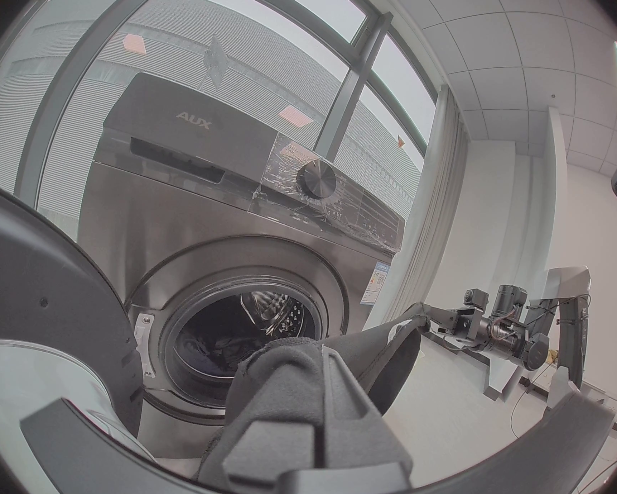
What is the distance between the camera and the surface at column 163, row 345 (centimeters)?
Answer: It's 22.0 cm away.
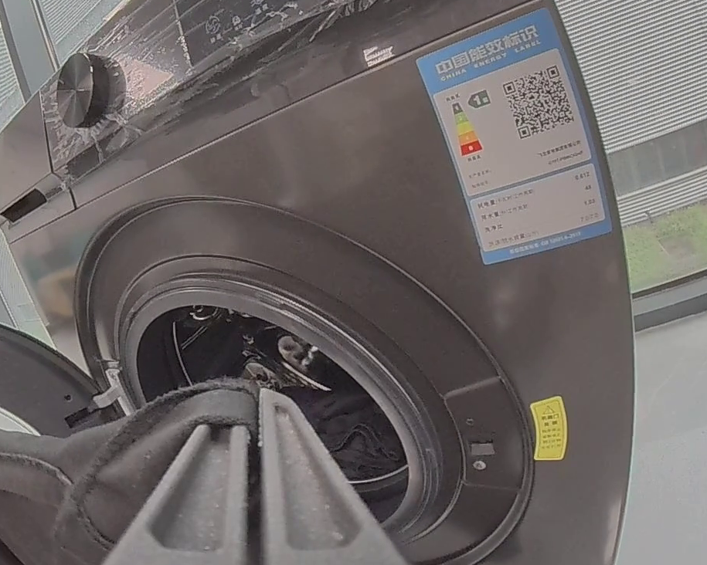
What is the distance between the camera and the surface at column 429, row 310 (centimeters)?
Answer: It's 24.2 cm away.
